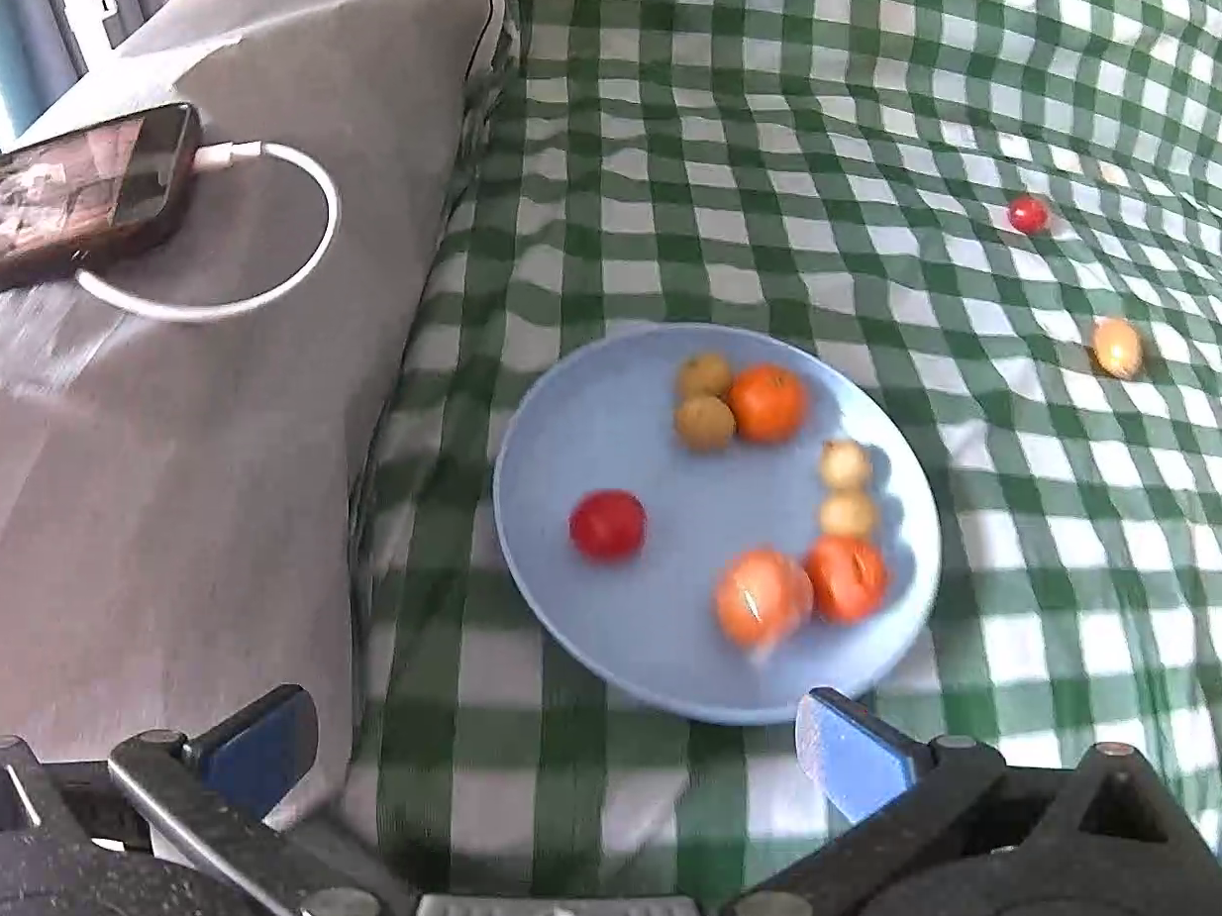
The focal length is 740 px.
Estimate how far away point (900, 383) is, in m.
0.375
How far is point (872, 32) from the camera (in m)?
0.494
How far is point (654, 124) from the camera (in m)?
0.494
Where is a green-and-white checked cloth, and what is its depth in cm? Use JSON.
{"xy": [788, 93], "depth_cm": 52.4}
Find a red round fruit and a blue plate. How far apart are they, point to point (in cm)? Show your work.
Red round fruit: pixel (607, 522), depth ~ 29.6 cm
Blue plate: pixel (590, 429), depth ~ 33.4 cm
Offset across the image ~ 4.2 cm
Depth offset = 33.4 - 29.6 = 3.8 cm
Straight-line distance = sqrt(offset across the image**2 + depth offset**2) = sqrt(4.2**2 + 3.8**2) = 5.7 cm
